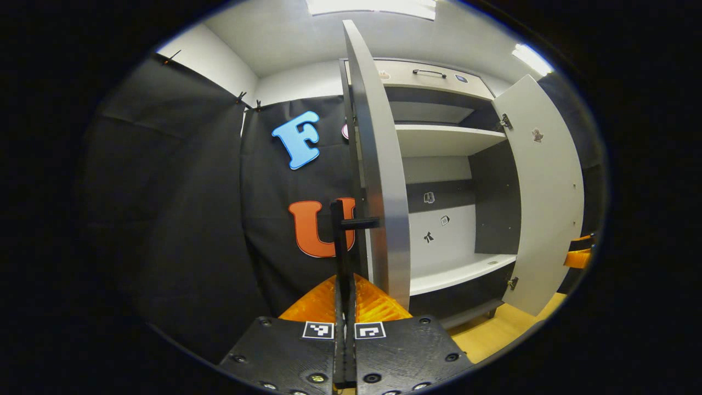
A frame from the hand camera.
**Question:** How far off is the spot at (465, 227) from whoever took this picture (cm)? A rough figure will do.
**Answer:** approx. 58 centimeters

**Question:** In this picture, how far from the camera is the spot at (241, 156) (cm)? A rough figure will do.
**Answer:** approx. 70 centimeters

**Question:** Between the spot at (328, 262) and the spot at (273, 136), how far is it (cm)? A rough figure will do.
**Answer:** approx. 72 centimeters

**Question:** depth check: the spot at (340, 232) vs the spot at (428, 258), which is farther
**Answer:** the spot at (428, 258)

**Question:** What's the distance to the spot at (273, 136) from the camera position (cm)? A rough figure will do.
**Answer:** approx. 77 centimeters

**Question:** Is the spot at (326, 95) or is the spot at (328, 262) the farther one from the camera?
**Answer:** the spot at (326, 95)

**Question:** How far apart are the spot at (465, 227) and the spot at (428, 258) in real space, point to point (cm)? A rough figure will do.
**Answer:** approx. 21 centimeters

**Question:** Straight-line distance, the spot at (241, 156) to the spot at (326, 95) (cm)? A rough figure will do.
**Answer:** approx. 59 centimeters

